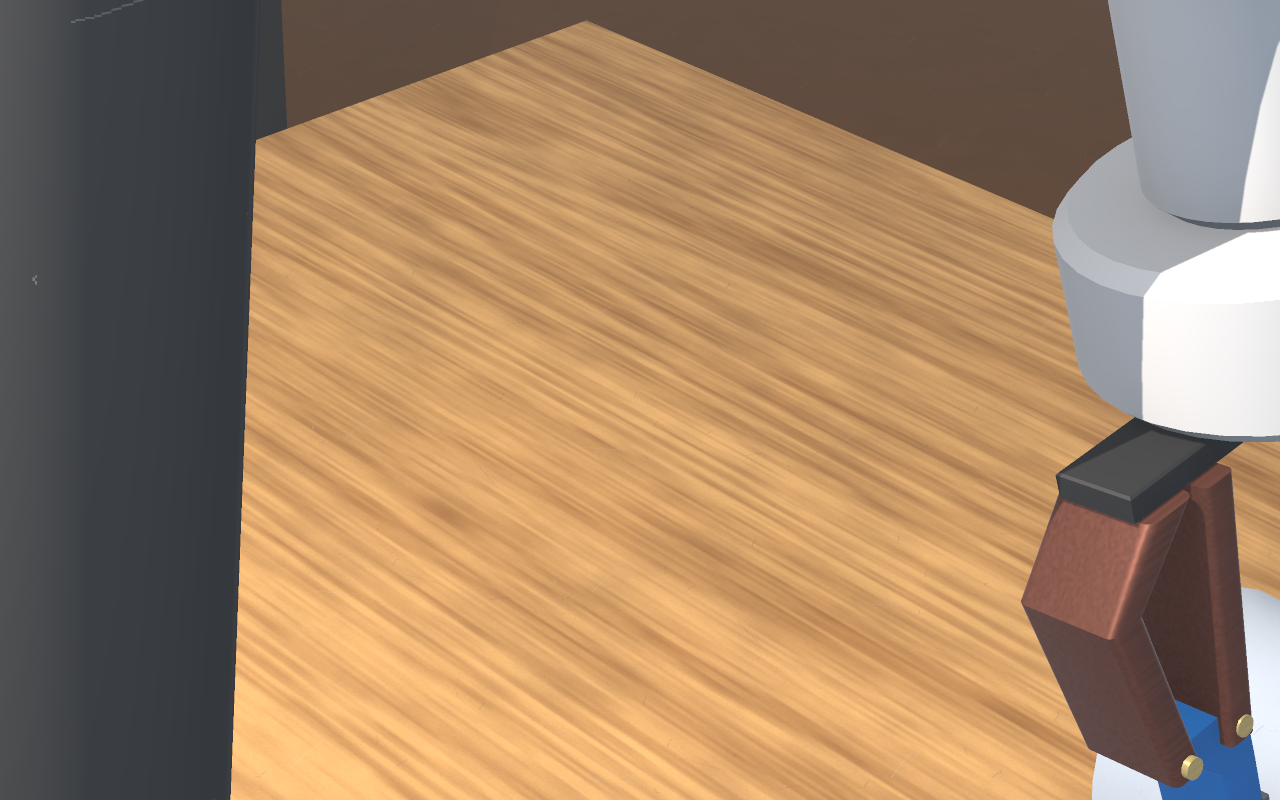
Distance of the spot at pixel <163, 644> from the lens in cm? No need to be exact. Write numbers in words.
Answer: Thirty-six centimetres.
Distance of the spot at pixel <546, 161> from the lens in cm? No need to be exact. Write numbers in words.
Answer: One hundred twenty-four centimetres.
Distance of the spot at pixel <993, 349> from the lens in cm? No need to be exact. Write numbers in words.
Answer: One hundred nine centimetres.
